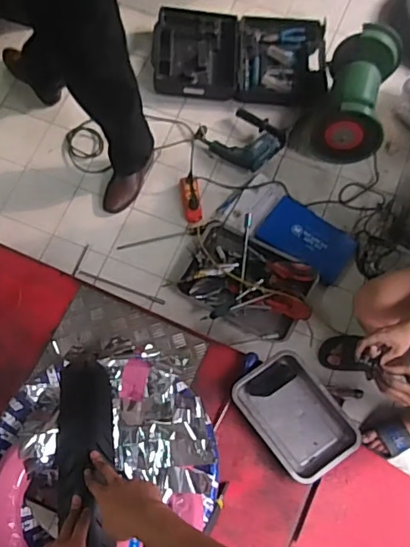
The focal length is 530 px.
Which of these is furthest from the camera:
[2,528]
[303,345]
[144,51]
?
[144,51]

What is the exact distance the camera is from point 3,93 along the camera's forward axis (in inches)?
73.12

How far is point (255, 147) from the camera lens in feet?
5.882

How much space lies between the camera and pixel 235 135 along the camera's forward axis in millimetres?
1877

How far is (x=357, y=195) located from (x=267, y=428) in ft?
2.827

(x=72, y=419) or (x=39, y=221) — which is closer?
(x=72, y=419)

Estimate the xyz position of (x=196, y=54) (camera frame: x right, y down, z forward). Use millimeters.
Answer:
(-46, -715, 1964)

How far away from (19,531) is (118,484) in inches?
20.38

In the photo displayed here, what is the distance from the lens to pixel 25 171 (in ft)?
5.765

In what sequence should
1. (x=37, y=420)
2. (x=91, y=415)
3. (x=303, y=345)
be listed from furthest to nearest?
(x=303, y=345), (x=37, y=420), (x=91, y=415)

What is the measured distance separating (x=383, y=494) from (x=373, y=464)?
83 millimetres

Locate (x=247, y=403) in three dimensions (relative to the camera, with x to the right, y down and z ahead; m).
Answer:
(0.107, 0.337, 1.332)

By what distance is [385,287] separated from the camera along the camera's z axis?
1260 millimetres

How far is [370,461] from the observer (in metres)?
1.355

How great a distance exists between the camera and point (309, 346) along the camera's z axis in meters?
1.521

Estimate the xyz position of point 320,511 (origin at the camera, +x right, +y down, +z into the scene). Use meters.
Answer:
(0.286, 0.589, 1.255)

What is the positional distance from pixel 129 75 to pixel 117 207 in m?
0.417

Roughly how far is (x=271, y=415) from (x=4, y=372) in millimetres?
700

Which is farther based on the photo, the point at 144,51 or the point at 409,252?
the point at 144,51

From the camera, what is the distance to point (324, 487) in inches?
50.19

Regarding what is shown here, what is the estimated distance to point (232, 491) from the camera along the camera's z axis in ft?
4.057

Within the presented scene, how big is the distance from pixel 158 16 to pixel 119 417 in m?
1.470

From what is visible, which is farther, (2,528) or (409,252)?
(409,252)
